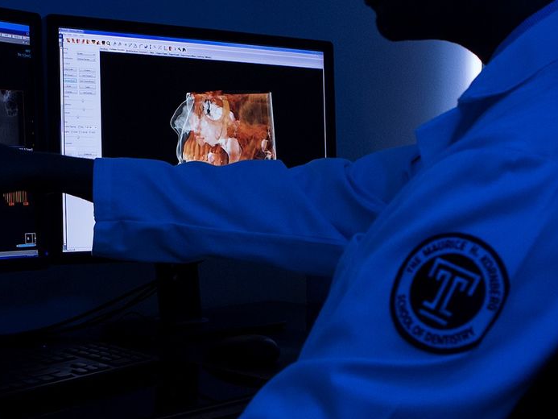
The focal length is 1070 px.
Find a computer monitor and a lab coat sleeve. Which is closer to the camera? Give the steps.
Computer monitor: at (183, 99), depth: about 179.0 cm
Lab coat sleeve: at (240, 209), depth: about 130.1 cm
Depths: 130.1 < 179.0
Answer: lab coat sleeve
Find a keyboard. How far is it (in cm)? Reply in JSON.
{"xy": [54, 368], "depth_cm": 134.8}
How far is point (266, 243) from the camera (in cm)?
129.3
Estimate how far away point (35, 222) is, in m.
1.635
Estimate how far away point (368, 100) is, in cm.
239.6
